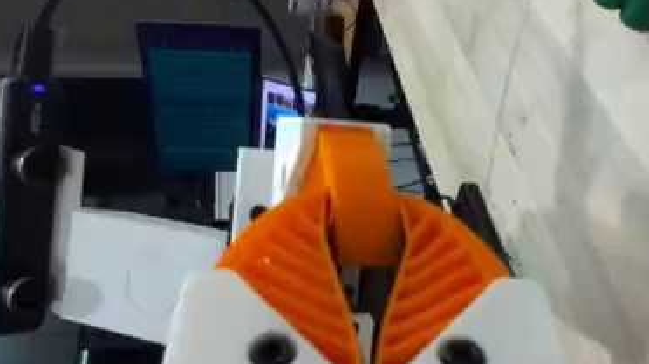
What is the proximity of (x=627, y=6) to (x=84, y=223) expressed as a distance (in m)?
0.270

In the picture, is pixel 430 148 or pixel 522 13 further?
pixel 430 148

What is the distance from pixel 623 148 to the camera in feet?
1.035

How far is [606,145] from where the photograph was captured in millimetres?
329

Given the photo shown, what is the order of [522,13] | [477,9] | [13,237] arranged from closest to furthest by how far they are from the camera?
[13,237] → [522,13] → [477,9]

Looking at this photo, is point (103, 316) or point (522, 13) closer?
point (103, 316)

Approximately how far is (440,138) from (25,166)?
1.257 feet

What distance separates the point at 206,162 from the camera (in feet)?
8.168

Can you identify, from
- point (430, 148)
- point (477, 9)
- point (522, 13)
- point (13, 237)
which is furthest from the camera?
point (430, 148)

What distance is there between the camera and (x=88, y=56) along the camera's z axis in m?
3.160

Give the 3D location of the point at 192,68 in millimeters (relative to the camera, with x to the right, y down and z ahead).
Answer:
(-414, -359, 2036)

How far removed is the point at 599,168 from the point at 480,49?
189 millimetres

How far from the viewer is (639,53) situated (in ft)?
0.993

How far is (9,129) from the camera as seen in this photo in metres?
0.287

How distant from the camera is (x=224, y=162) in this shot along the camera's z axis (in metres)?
2.488

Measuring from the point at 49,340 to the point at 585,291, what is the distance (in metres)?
3.200

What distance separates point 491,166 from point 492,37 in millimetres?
97

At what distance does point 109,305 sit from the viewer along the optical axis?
0.301 m

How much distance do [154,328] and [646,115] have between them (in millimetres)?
251

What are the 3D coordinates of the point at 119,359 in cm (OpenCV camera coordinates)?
(-100.8, 88.0, 318.6)

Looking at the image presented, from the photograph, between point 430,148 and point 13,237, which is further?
point 430,148

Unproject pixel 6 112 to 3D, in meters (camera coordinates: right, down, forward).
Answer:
(-0.139, -0.031, 0.286)

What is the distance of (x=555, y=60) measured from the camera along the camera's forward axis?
0.382m
